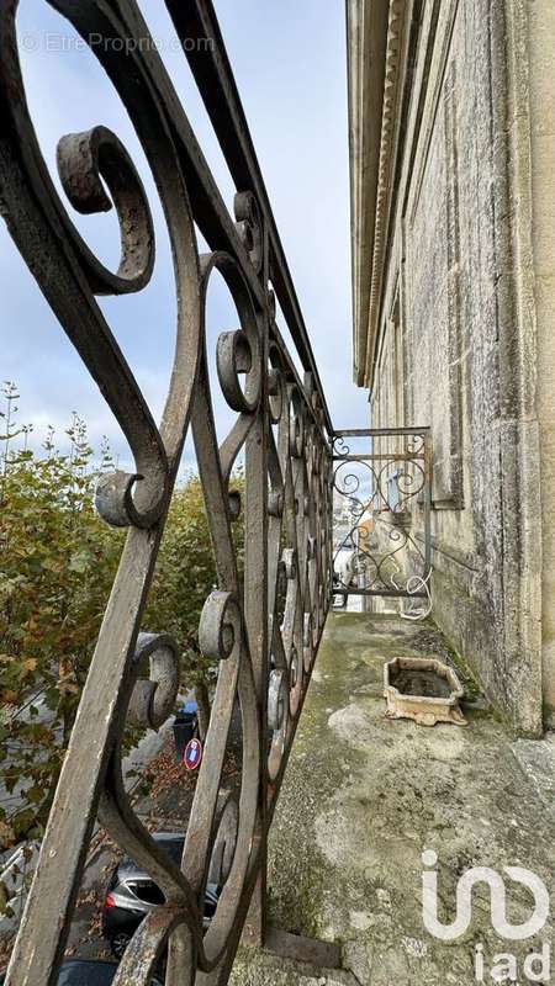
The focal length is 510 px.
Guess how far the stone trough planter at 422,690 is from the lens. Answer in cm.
About 210.2cm.
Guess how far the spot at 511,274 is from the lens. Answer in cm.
About 185.5cm.
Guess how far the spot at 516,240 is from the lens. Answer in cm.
About 184.5cm.
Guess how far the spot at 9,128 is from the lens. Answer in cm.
About 74.1cm.
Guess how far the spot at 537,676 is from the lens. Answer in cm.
About 176.4cm.
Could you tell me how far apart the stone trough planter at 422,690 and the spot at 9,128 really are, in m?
About 2.149m.
